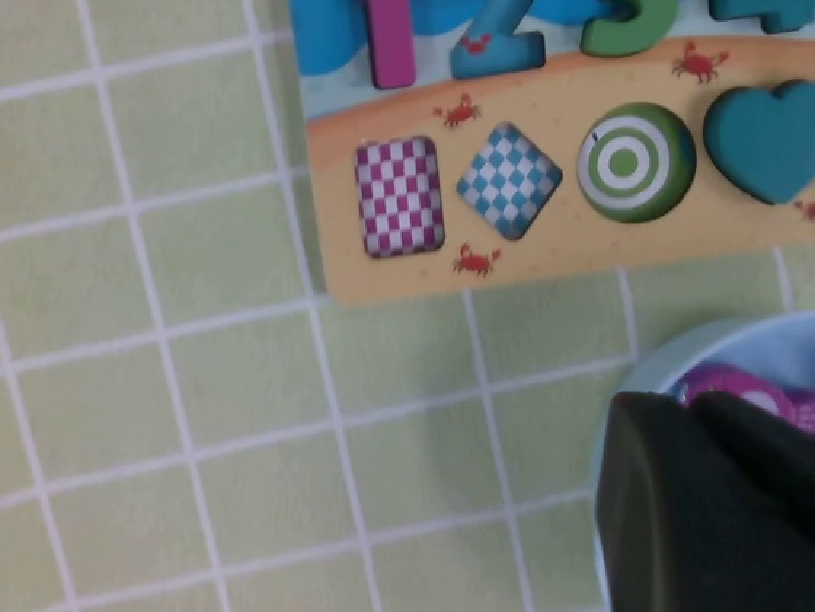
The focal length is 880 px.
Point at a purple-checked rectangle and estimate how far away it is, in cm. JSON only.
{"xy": [399, 195], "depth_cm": 25.5}
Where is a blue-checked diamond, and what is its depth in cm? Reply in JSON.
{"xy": [508, 179], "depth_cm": 25.4}
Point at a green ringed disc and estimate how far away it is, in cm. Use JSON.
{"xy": [636, 162], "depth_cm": 25.5}
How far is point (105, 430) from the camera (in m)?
0.266
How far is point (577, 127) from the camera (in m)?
0.253
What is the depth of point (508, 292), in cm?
26.0
